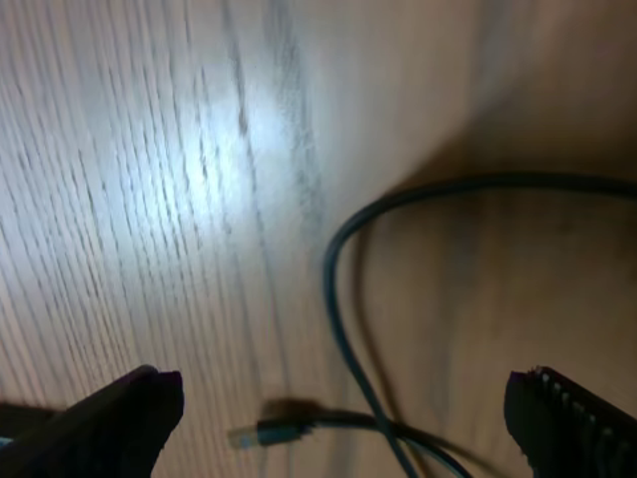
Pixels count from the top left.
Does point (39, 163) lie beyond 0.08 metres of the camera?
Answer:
yes
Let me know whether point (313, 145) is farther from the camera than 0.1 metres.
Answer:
yes
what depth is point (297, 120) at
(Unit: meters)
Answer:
approximately 0.140 metres
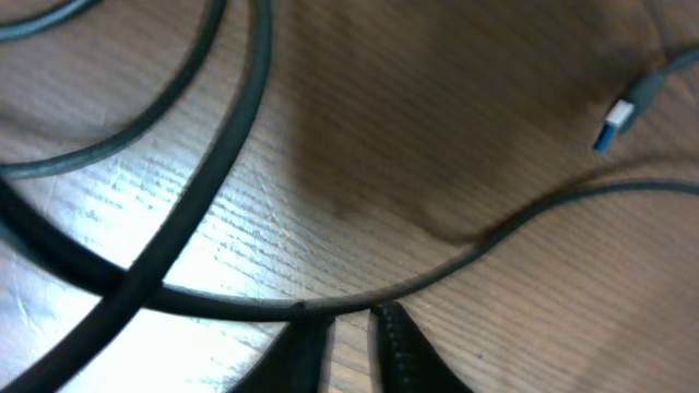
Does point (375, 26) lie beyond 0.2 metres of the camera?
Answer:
no
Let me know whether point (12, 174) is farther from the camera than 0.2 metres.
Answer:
no
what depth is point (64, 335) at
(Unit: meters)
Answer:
approximately 0.122 metres
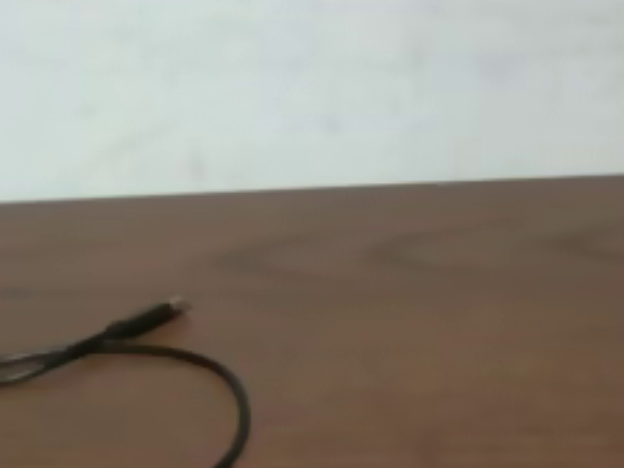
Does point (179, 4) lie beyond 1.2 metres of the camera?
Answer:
no
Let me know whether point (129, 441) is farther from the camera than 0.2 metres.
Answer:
yes
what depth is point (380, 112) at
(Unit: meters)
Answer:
approximately 0.602 metres
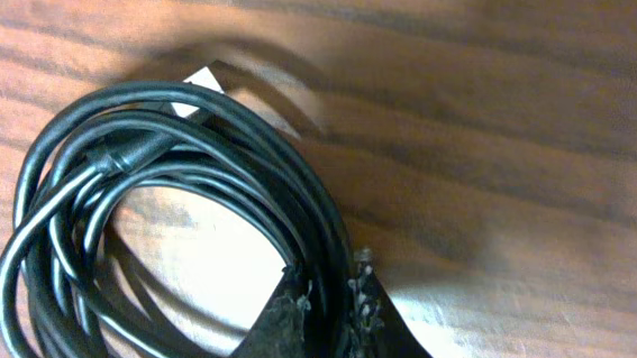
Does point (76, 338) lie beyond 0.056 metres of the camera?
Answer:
yes
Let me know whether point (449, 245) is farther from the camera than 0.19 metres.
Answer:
no
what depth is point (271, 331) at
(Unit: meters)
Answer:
approximately 0.064 metres
